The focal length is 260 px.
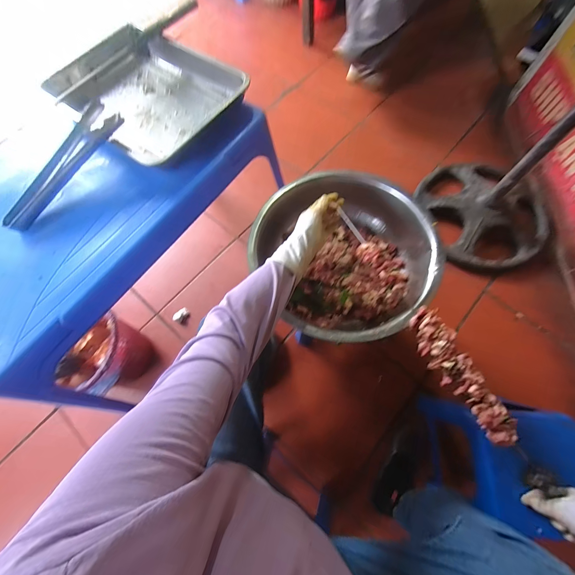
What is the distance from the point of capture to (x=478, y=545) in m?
0.377

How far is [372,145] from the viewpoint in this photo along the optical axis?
1.212m

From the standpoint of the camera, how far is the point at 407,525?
1.834ft

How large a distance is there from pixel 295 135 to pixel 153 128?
0.981 metres

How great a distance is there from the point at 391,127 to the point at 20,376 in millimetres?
1532

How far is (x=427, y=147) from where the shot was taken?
1220 mm

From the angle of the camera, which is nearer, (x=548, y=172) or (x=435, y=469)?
(x=435, y=469)

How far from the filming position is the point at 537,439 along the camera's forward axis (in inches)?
21.81

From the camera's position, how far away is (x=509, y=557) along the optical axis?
358 millimetres

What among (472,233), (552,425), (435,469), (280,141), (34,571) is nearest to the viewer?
(34,571)

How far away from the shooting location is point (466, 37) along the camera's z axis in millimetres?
1312

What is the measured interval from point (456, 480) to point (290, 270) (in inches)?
27.66

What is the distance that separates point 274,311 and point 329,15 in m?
1.891

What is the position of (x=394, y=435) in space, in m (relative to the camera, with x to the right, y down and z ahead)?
(0.308, 0.427, 0.765)

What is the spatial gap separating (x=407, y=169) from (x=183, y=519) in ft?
4.463

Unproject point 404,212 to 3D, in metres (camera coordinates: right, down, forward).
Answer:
(0.270, -0.173, 0.614)

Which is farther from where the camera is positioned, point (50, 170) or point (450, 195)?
point (450, 195)

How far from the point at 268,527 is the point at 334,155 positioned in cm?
121.7

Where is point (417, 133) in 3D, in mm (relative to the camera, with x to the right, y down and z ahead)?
(612, -725, 1248)

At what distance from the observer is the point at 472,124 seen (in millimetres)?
1211

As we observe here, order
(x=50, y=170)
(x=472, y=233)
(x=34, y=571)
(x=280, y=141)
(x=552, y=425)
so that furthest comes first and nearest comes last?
(x=280, y=141), (x=472, y=233), (x=552, y=425), (x=50, y=170), (x=34, y=571)

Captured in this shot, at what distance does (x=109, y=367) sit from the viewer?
2.166 ft
